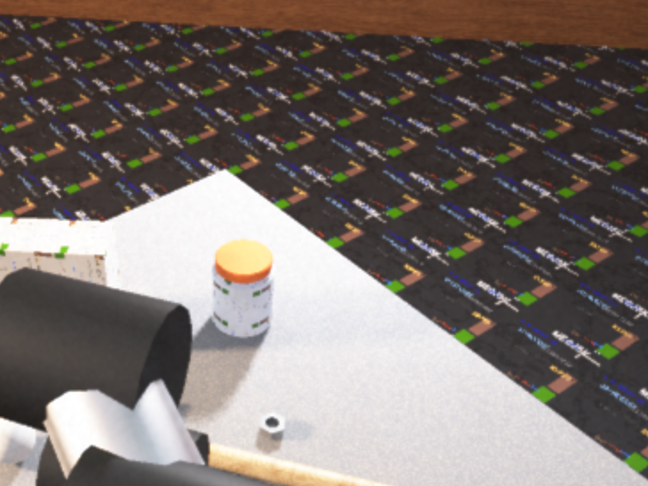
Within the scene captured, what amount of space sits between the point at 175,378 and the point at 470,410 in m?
0.498

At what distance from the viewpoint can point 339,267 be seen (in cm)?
114.2

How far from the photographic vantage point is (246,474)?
847 millimetres

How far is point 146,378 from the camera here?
491mm

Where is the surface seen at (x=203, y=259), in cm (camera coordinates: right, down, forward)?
(-16.7, 2.1, 113.4)

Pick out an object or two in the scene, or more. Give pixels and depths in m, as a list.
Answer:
- jar (243,287): 0.964 m
- ball (8,440): 0.800 m

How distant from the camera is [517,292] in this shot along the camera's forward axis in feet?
7.365

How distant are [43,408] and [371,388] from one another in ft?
1.768

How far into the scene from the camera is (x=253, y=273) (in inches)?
37.70

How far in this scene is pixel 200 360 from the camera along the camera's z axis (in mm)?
983

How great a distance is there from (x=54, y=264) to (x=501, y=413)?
20.95 inches

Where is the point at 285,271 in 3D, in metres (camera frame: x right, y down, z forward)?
(-0.053, 0.039, 1.127)

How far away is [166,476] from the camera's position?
0.447 meters

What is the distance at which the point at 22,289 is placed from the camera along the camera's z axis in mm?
512
